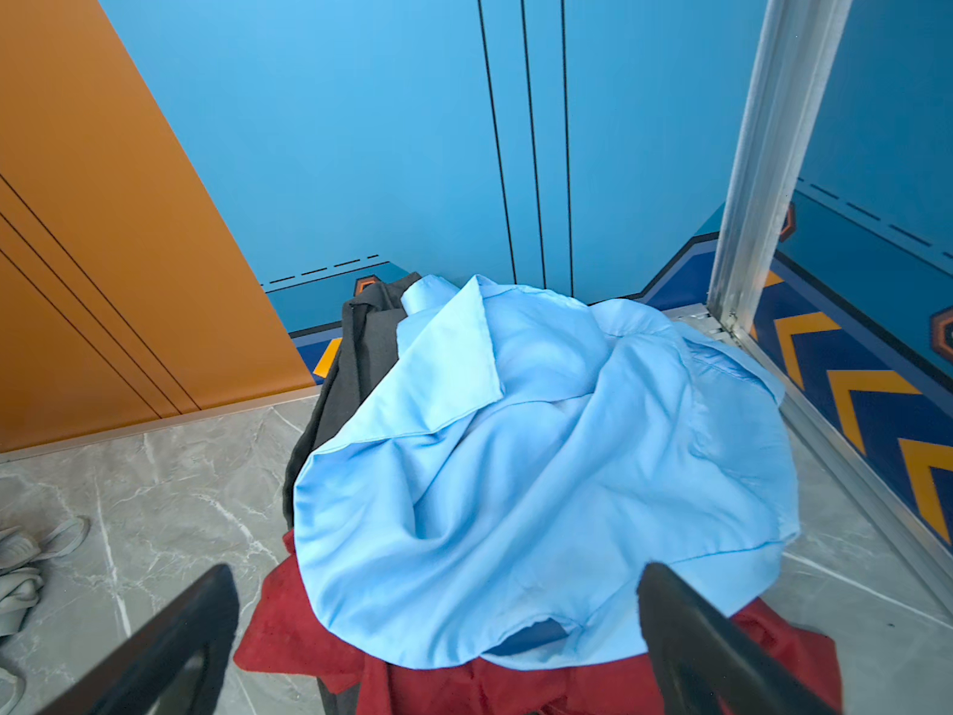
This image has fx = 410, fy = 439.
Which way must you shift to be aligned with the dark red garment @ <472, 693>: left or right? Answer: Right.
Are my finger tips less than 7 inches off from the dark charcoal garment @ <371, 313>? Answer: Nope.
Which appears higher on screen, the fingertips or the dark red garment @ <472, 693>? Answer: The fingertips.
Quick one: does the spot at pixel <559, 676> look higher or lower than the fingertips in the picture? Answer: Lower.
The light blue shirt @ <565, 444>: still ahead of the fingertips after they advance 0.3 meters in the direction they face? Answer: Nope.
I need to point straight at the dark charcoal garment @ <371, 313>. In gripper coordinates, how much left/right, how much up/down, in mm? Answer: Left 65 millimeters / down 75 millimeters.
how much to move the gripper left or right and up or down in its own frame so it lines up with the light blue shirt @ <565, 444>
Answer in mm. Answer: Right 85 millimeters / down 80 millimeters.
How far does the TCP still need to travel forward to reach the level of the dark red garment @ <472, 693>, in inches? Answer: 3.2 inches.
